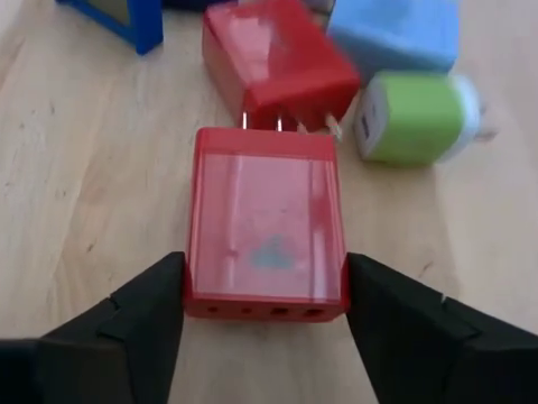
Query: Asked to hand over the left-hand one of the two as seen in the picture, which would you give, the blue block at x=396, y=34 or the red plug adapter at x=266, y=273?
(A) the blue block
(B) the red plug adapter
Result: B
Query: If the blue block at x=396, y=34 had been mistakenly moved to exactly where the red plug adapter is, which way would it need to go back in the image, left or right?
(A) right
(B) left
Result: A
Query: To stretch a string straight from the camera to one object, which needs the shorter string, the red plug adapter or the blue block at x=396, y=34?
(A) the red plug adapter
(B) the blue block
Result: A
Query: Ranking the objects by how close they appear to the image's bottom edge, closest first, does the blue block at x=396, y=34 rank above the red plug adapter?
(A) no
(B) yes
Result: A
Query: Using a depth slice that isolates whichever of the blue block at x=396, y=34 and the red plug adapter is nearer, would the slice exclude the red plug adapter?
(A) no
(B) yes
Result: A
